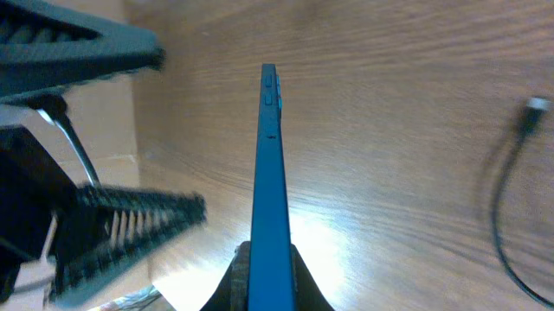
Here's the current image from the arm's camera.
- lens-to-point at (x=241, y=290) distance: 6.1 cm
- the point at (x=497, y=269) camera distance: 22.2 cm
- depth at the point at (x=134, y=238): 14.8 cm
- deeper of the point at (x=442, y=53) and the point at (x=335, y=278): The point at (x=335, y=278)
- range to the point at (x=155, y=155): 69.0 cm
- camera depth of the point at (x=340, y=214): 32.2 cm
